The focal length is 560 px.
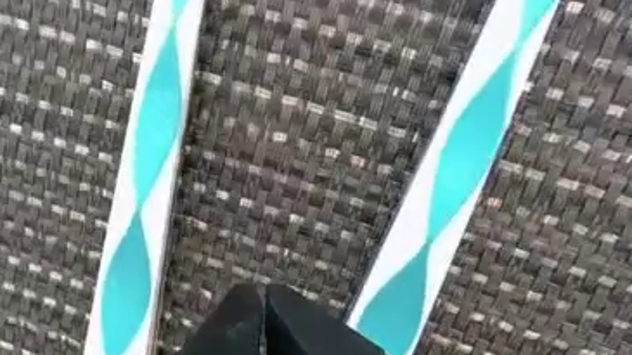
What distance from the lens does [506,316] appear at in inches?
4.57

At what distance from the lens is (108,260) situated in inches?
4.54

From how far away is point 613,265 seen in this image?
0.374 ft

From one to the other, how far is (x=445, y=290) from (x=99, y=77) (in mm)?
82

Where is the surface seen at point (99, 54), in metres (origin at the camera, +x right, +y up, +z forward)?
(-0.045, 0.025, 0.112)

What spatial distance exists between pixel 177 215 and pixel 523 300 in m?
0.07

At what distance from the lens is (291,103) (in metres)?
0.11

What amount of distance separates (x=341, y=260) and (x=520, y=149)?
0.127ft

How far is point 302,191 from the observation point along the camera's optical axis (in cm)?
11.4

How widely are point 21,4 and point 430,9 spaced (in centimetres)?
8.1

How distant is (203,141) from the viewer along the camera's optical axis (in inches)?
4.48

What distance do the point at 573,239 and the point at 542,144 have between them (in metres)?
0.02

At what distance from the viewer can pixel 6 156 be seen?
11.6 cm

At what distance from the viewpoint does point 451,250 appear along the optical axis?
0.11 m

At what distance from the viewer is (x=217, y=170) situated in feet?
0.38

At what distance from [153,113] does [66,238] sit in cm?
3.5

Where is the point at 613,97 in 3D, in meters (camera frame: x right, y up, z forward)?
(0.051, 0.014, 0.110)

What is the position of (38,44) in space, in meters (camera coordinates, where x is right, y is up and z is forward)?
(-0.058, 0.028, 0.112)
